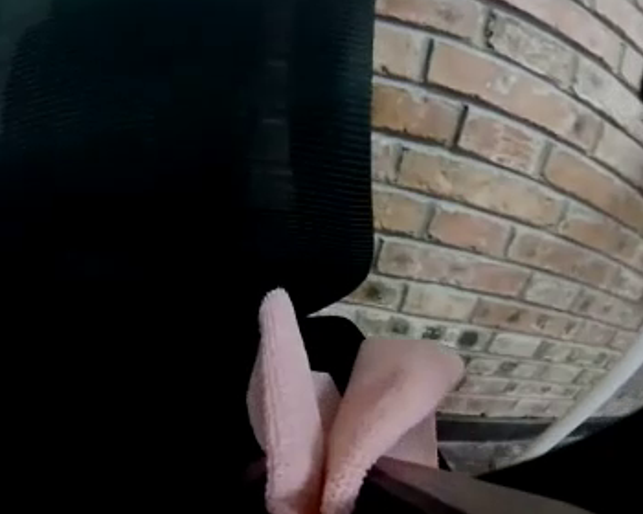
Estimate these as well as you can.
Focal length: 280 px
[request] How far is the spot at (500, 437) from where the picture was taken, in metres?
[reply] It's 0.565 metres away.
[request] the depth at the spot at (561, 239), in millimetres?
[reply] The spot at (561, 239) sits about 344 millimetres away.
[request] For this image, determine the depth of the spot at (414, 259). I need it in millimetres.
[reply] 378 millimetres from the camera.
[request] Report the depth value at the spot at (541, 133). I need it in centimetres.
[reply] The camera is 28.7 centimetres from the spot at (541, 133).
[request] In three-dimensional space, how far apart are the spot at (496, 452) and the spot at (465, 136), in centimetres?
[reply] 75.6 centimetres or so.
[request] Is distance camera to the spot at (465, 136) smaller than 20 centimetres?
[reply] No
